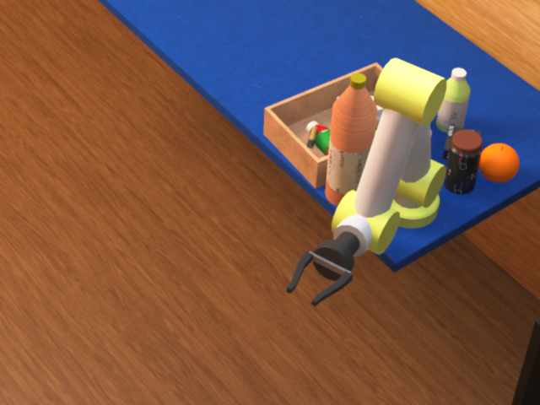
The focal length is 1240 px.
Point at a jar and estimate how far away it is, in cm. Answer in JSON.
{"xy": [463, 162], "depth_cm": 252.2}
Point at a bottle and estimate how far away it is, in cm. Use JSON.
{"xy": [454, 102], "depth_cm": 266.7}
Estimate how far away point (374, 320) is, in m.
3.199
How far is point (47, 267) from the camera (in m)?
3.291
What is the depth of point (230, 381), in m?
3.047
